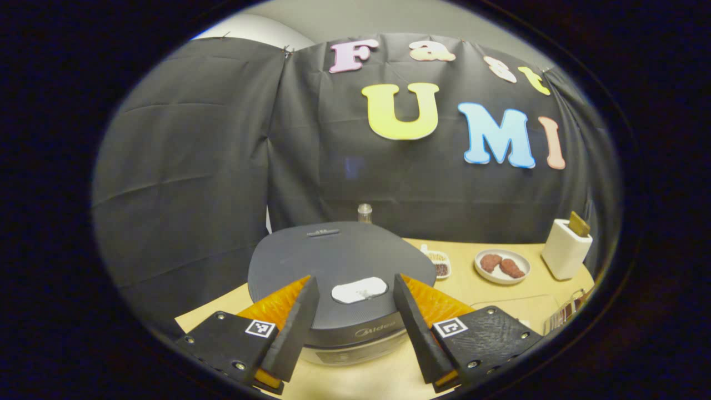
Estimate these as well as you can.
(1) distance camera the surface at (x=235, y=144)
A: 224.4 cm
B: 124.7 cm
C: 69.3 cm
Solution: C: 69.3 cm
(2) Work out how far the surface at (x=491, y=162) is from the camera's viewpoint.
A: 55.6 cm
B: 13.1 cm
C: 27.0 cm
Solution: A: 55.6 cm
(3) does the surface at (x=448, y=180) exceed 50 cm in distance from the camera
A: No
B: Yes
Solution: B: Yes
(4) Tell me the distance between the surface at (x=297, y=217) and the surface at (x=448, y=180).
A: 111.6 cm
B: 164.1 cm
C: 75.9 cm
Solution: C: 75.9 cm
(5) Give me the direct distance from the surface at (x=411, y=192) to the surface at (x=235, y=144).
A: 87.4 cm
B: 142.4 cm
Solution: A: 87.4 cm
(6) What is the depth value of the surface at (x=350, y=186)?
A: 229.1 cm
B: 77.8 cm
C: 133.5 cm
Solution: B: 77.8 cm
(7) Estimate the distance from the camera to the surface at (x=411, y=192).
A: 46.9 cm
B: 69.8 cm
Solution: B: 69.8 cm
